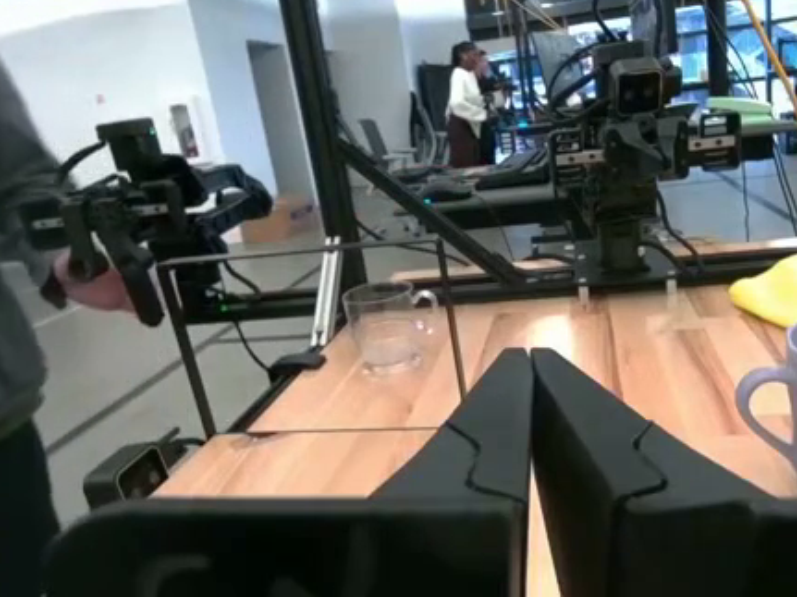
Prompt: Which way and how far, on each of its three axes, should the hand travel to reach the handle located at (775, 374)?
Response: right: 0.161 meters, then down: 0.124 meters, then forward: 0.210 meters

